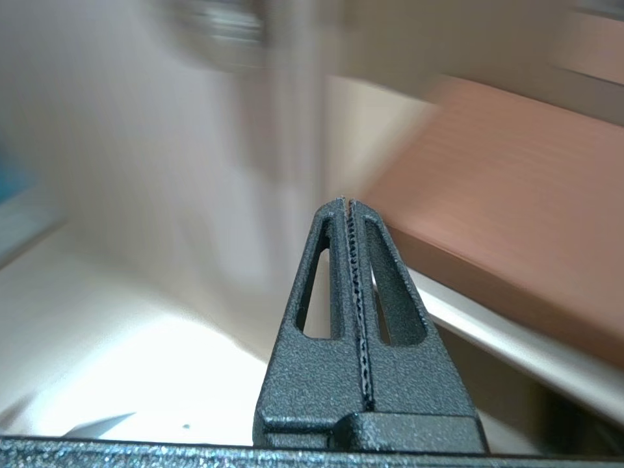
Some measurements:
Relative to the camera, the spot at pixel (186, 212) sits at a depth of 719 mm.
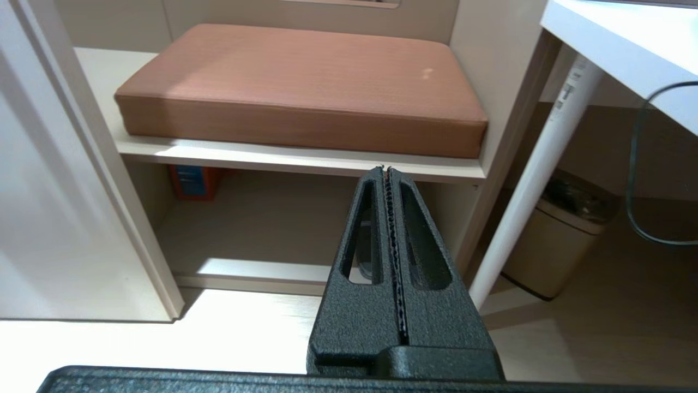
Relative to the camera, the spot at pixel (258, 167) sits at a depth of 653 mm.
